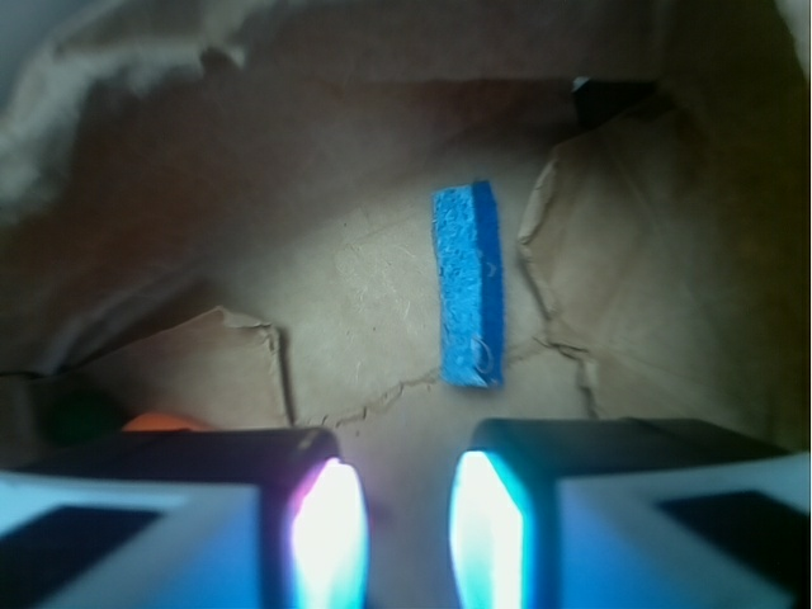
width of the blue sponge: 0.020 meters
est. length of the blue sponge: 0.065 meters
